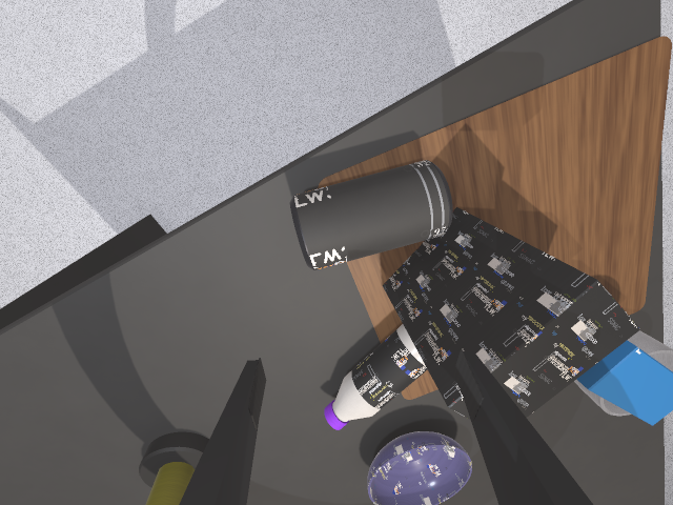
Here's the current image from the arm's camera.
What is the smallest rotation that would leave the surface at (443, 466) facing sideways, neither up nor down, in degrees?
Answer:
50 deg
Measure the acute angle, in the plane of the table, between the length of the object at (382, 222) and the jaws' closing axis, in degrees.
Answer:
12 deg
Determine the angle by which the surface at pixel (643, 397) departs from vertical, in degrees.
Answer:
90 deg
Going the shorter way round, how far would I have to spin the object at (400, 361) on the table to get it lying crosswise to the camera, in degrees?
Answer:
47 deg
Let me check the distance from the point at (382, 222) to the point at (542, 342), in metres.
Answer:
0.12 meters
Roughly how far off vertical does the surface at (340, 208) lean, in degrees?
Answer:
51 deg
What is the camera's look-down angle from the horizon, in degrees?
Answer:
65 deg
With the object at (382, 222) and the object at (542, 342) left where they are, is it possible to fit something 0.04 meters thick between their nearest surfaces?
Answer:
no
